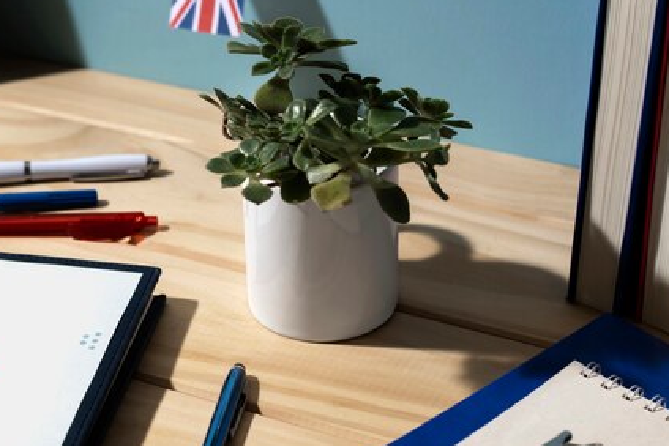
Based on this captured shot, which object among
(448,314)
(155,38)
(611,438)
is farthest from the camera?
(155,38)

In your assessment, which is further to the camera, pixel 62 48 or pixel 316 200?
pixel 62 48

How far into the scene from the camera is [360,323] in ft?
2.72

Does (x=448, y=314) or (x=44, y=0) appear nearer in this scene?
(x=448, y=314)

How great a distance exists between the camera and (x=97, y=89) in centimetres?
115

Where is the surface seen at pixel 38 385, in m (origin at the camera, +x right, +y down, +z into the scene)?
(-0.18, 0.10, 0.74)

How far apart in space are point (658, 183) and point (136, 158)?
42 centimetres

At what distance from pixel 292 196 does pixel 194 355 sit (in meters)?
0.14

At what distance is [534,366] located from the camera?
0.78m

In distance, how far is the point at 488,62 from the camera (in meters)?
1.02

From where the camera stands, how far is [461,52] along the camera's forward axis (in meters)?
1.02

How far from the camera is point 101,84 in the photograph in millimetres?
1154

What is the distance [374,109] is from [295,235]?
0.09 metres

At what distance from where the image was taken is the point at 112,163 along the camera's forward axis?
100cm

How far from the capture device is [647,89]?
0.78m

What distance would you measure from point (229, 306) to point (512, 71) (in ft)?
1.06

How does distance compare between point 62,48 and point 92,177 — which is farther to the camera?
point 62,48

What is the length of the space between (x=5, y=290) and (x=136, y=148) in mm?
256

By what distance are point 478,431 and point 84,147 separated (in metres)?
0.48

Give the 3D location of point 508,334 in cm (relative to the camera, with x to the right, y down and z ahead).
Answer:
(12, 8, 85)

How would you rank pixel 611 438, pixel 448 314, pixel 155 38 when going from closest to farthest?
pixel 611 438 → pixel 448 314 → pixel 155 38

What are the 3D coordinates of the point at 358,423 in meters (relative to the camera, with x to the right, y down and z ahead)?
(0.02, 0.12, 0.76)

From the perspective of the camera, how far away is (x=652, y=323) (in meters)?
0.85
